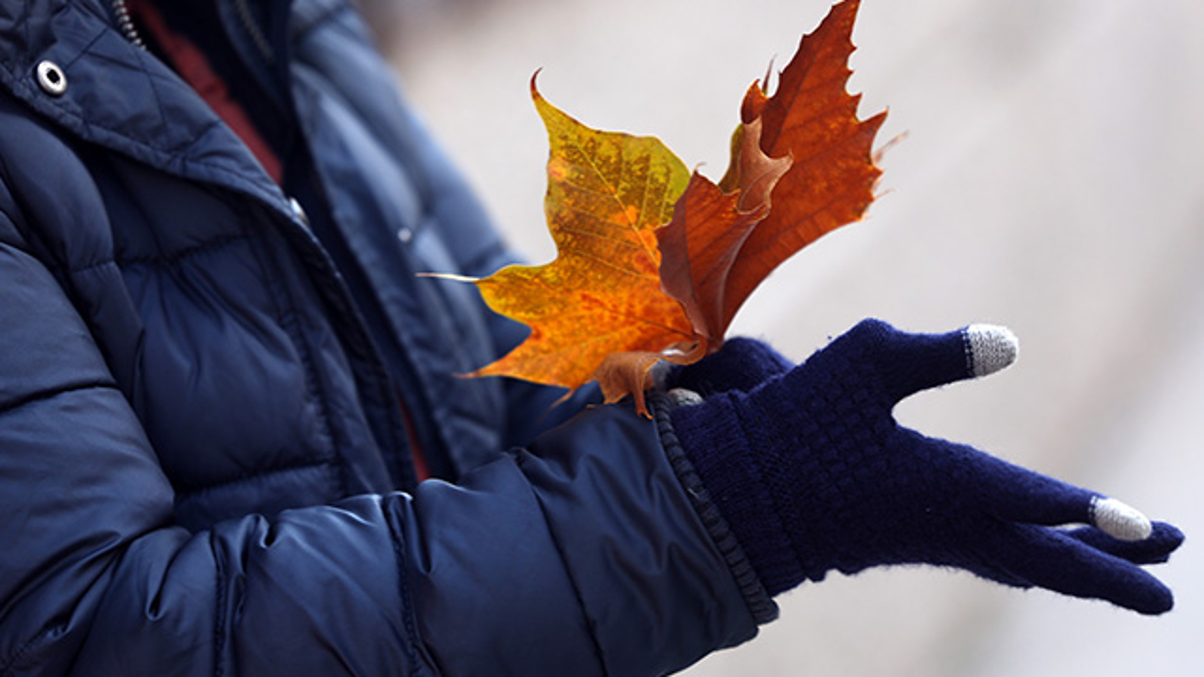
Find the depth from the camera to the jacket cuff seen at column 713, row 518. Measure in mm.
~499 mm
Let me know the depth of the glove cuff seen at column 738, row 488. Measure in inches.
~19.5 in
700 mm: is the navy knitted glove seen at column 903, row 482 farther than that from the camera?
No
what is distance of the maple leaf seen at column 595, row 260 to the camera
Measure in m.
~0.507 m
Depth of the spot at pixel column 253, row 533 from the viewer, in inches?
~20.1 in
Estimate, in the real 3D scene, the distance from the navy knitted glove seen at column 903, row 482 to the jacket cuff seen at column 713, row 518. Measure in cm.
~7.0 cm
